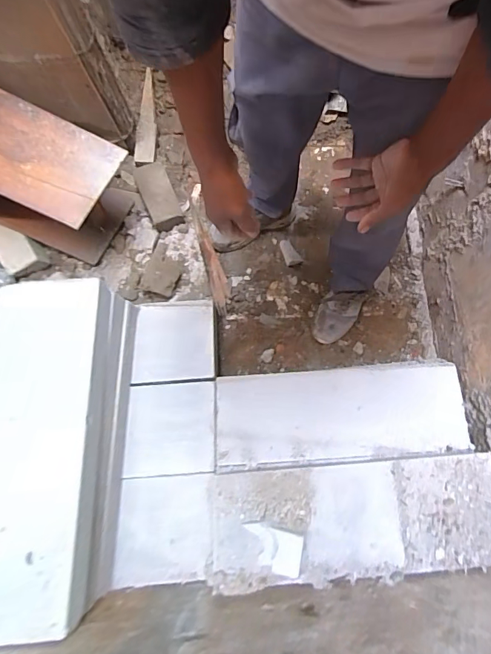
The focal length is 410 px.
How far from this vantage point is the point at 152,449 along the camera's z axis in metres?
1.029

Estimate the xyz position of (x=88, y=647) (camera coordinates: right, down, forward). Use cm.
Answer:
(-22.3, 46.2, 72.7)

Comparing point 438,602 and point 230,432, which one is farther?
point 230,432

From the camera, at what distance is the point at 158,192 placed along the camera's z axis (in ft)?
3.837

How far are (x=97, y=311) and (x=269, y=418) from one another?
1.479 ft

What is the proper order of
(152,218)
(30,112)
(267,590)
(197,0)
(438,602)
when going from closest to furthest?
(197,0) → (438,602) → (267,590) → (30,112) → (152,218)

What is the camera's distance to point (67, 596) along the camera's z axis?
762mm

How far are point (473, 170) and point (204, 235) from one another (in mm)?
741

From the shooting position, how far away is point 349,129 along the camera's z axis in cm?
129.4

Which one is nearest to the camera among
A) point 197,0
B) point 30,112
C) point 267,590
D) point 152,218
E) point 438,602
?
point 197,0

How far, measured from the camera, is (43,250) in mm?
1246

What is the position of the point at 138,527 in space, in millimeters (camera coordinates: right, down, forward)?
(-214, 407, 979)

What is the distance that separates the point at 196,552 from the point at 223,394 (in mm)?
312

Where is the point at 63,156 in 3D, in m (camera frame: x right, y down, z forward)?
(-0.420, -0.404, 0.960)

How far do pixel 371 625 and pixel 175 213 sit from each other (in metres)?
1.001

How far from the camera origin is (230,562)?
0.879 metres

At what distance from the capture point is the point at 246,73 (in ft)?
1.944

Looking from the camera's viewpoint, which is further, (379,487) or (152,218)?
(152,218)

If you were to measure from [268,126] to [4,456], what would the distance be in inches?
29.41

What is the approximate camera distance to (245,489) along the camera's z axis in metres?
0.914

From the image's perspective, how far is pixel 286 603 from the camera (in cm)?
79.1

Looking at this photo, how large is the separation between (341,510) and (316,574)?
0.120 m

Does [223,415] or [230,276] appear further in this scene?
[230,276]
